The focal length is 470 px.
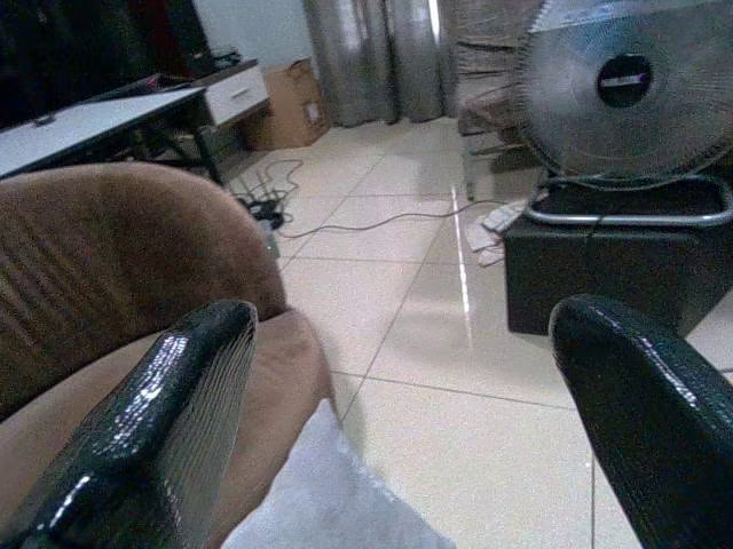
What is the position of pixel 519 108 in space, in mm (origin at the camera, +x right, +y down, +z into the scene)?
(327, -371, 1032)

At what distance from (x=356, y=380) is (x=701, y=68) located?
1.00m

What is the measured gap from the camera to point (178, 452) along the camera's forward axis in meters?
0.07

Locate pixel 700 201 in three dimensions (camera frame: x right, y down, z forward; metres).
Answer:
(0.696, -0.158, 0.989)

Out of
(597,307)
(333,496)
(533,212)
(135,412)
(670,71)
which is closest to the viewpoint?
(135,412)

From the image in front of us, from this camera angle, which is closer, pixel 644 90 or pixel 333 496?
pixel 333 496

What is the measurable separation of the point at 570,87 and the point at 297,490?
89.4 cm

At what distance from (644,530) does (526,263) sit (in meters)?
1.10

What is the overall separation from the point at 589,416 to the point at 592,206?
1.10 m

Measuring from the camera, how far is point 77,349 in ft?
3.01

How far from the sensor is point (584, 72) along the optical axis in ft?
3.02

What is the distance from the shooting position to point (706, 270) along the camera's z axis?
102.6 cm

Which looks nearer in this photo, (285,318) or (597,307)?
(597,307)

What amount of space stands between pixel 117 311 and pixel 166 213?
0.769 feet

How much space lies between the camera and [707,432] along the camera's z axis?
0.06 metres

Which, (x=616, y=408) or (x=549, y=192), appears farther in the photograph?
(x=549, y=192)

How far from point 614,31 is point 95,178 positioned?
103.5cm

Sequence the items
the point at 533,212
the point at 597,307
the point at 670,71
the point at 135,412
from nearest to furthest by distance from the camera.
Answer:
the point at 135,412, the point at 597,307, the point at 670,71, the point at 533,212

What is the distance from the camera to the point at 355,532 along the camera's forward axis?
0.67 metres

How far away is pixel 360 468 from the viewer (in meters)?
0.73

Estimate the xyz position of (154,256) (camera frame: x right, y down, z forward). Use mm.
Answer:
(-420, -38, 911)

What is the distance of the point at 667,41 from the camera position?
84.5 cm

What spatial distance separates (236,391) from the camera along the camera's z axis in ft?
0.30
